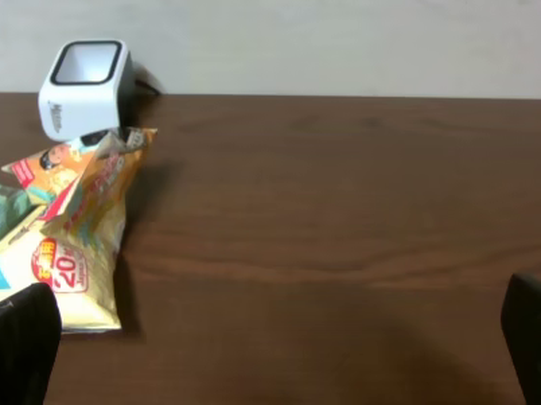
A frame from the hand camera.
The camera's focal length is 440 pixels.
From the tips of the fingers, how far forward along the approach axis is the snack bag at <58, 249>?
5.7 in
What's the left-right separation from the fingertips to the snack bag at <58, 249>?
left: 5.1 in
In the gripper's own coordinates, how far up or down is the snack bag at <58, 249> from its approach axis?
down: 3.4 in
